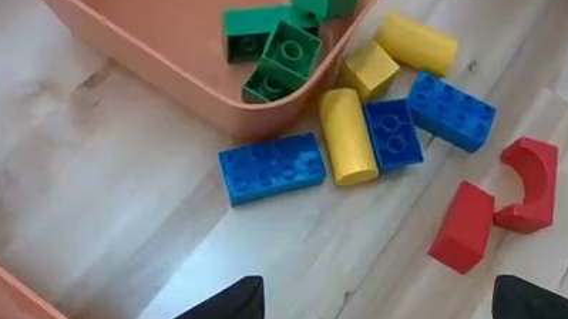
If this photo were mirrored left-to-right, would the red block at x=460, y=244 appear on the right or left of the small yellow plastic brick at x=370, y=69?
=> left
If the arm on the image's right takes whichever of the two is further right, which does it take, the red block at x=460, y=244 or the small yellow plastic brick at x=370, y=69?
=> the red block
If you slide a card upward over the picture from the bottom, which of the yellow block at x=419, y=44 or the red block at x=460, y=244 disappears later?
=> the yellow block
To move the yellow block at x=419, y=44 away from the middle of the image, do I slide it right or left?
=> right
